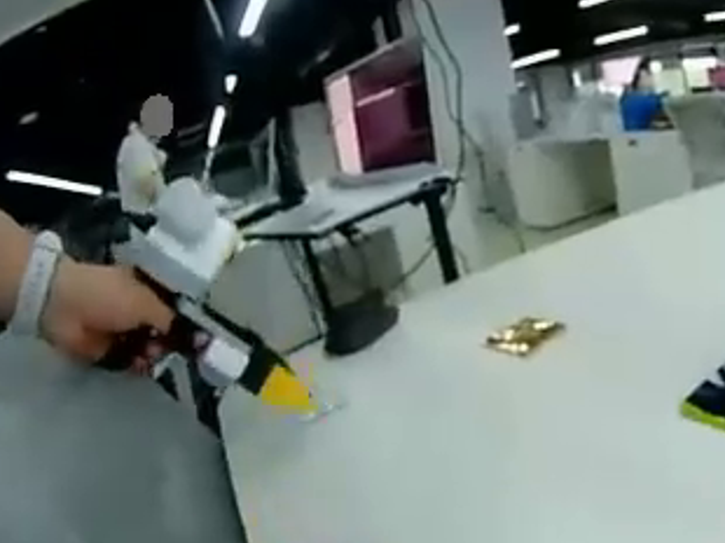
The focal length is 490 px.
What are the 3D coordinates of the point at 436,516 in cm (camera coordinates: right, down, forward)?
(3.5, 13.5, 25.1)

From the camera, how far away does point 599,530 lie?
0.195 metres

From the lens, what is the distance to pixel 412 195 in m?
0.747

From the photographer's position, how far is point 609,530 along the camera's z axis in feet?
0.628

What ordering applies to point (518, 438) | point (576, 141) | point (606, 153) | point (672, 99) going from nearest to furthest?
point (518, 438) < point (672, 99) < point (576, 141) < point (606, 153)

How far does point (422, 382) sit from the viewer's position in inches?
16.19

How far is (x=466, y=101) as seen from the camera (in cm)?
425.9

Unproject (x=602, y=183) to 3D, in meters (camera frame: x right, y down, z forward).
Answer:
(1.805, -0.725, 3.475)

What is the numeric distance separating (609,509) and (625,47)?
5.990 meters

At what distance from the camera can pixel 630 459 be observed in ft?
0.762

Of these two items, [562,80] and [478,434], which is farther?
[562,80]

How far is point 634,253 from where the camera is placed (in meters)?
0.552

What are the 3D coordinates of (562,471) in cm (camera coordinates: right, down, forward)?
(10.9, 11.4, 24.7)

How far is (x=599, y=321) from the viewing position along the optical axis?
0.408 metres

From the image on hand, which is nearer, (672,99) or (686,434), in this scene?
(686,434)

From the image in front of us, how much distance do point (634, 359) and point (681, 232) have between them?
372 millimetres

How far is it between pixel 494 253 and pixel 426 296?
2.886 metres

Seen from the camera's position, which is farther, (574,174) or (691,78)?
(691,78)

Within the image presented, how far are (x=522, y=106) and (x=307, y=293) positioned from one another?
2.781 m

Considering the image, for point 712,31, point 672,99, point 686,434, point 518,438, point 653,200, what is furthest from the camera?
point 712,31

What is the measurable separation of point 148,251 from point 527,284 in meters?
0.418

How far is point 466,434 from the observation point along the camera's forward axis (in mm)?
317

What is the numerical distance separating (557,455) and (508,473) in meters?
0.032
